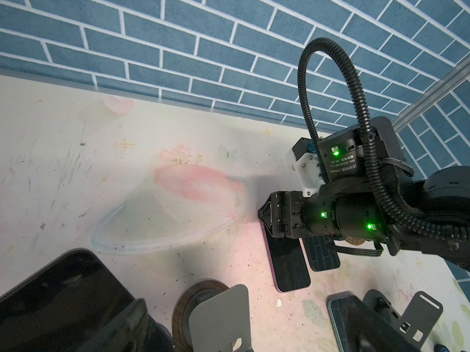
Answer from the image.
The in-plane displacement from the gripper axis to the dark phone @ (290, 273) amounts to 8.4 centimetres to the right and 19.1 centimetres down.
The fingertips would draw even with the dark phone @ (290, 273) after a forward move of 19.0 centimetres.
